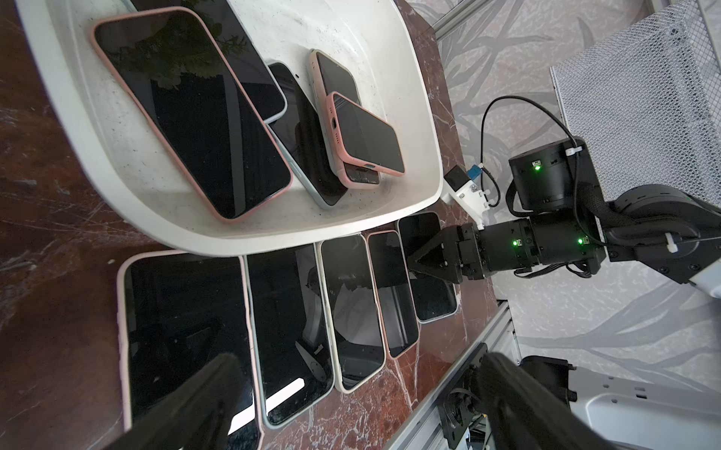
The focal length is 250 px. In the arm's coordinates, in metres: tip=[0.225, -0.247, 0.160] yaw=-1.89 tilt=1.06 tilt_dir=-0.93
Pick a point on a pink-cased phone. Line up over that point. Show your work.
Pink-cased phone: pixel (98, 22)
Where the gripper would land: (225, 341)
Offset right in the image ≈ -0.112 m
Offset up in the image ≈ 0.185 m
Image right, in the arm's axes = (cos(yaw), sin(yaw)) = (cos(-1.89), sin(-1.89)) = (-0.314, -0.949)
Image up, in the arm's axes = (-sin(yaw), cos(yaw)) = (0.949, -0.314)
Move = offset right × image right + offset up × image up = -0.112 × (-0.314, -0.949) + 0.185 × (0.949, -0.314) = (0.211, 0.048) m
Goal = tip + move = (0.225, -0.247) + (0.211, 0.048) = (0.436, -0.199) m
Length of the move = √(0.211² + 0.048²) = 0.216 m
Already lined up (within 0.02 m)? 0.216 ≥ 0.02, so no
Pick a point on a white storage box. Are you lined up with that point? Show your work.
White storage box: pixel (359, 32)
Where the gripper would land: (225, 341)
Offset right in the image ≈ 0.111 m
Offset up in the image ≈ 0.380 m
Image right, in the arm's axes = (cos(yaw), sin(yaw)) = (cos(-1.89), sin(-1.89)) = (-0.314, -0.949)
Image up, in the arm's axes = (-sin(yaw), cos(yaw)) = (0.949, -0.314)
Move = offset right × image right + offset up × image up = 0.111 × (-0.314, -0.949) + 0.380 × (0.949, -0.314) = (0.326, -0.225) m
Goal = tip + move = (0.225, -0.247) + (0.326, -0.225) = (0.551, -0.472) m
Length of the move = √(0.326² + (-0.225)²) = 0.396 m
Lined up (within 0.02 m)? 0.396 ≥ 0.02, so no
